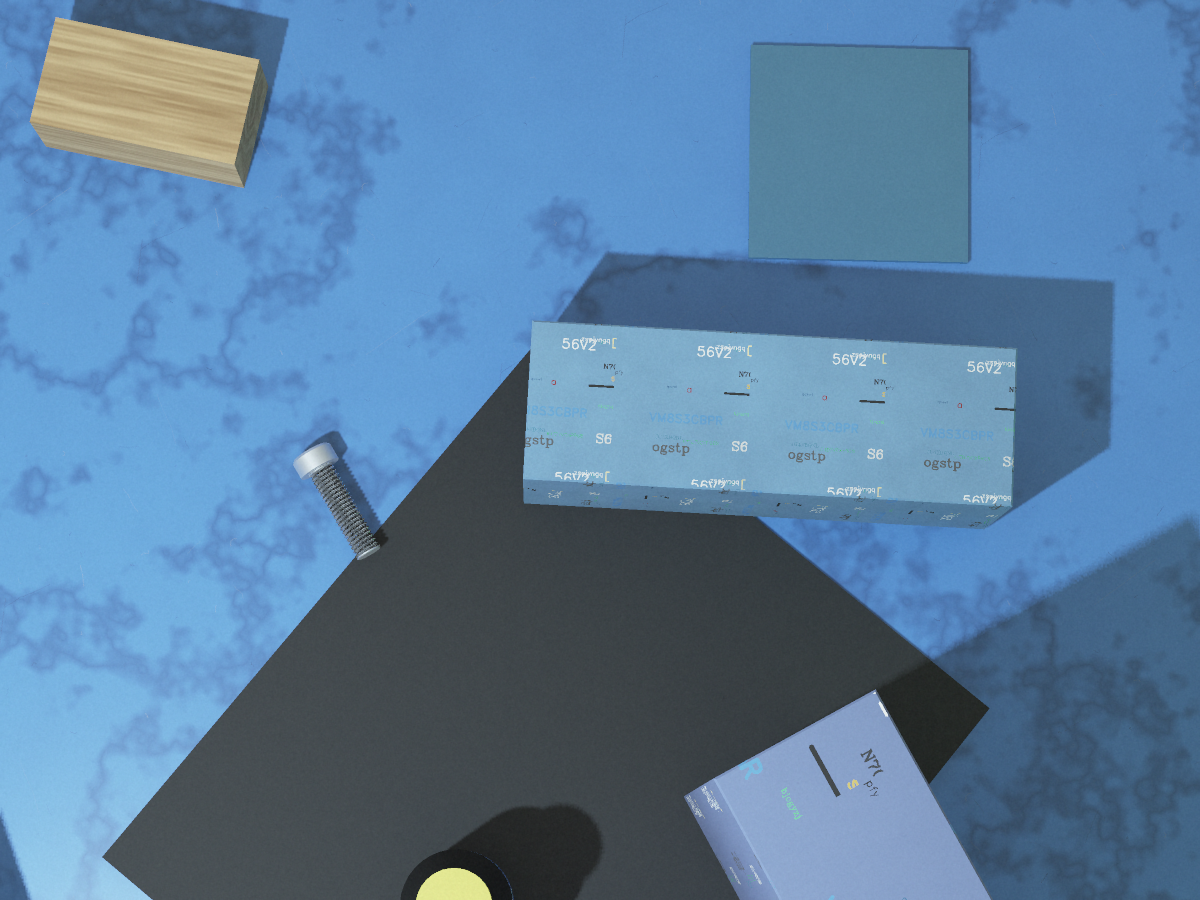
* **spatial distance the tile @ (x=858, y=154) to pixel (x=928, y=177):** 0.03 m
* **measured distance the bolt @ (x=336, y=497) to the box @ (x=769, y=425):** 0.19 m
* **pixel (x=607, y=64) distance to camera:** 1.26 m
